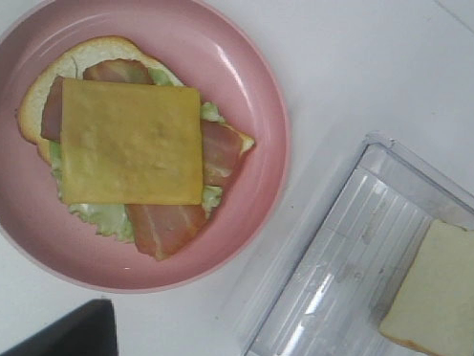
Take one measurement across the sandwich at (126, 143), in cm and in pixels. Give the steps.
Real span ≈ 11.5 cm
Opposite edges: (73, 213), (178, 78)
Span in pixels = √((178 − 73)² + (213 − 78)²) = 171 px
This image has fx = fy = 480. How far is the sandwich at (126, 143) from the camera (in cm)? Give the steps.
Distance = focal length × real span ÷ span in pixels = 480 × 11.5 ÷ 171 = 32.3 cm
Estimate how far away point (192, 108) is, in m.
0.327
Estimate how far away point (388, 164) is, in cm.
38.2
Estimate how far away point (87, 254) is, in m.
0.326
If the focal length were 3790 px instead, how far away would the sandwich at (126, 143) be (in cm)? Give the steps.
Distance = focal length × real span ÷ span in pixels = 3790 × 11.5 ÷ 171 = 254.9 cm
